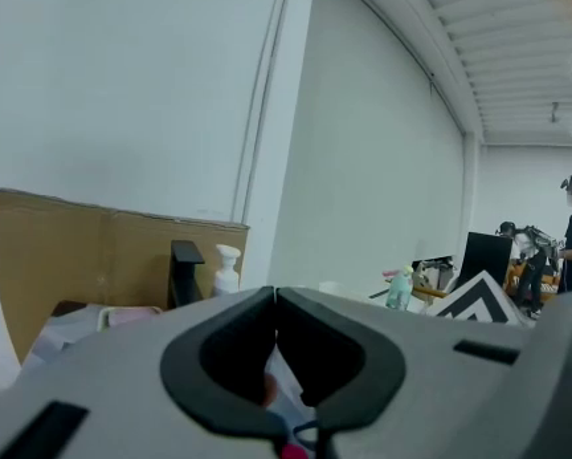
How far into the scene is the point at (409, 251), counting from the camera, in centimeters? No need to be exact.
167 centimeters
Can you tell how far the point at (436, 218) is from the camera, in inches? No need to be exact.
78 inches
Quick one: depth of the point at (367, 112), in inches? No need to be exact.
39 inches
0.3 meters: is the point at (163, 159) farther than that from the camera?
yes
